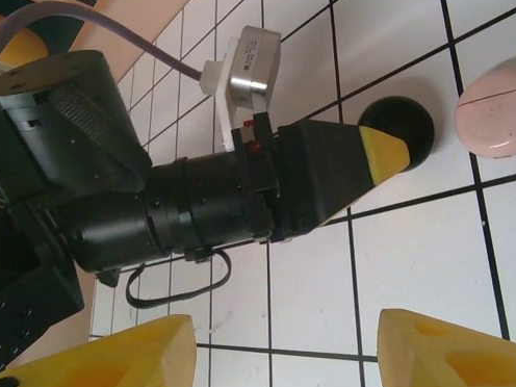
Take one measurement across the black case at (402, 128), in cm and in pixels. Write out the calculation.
Actual size: about 4.9 cm
Opposite edges: (377, 99), (427, 156)
Apparent size = sqrt((427 - 377)^2 + (156 - 99)^2) = 76 px
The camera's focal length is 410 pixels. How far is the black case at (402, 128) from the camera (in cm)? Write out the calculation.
Distance from the camera = focal length * actual size / apparent size = 410 * 4.9 / 76 = 26.4 cm
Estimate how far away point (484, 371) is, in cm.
6.9
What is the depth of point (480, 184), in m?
0.242
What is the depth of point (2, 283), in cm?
18.7
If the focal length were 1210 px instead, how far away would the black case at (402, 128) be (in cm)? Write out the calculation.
Distance from the camera = focal length * actual size / apparent size = 1210 * 4.9 / 76 = 78.0 cm
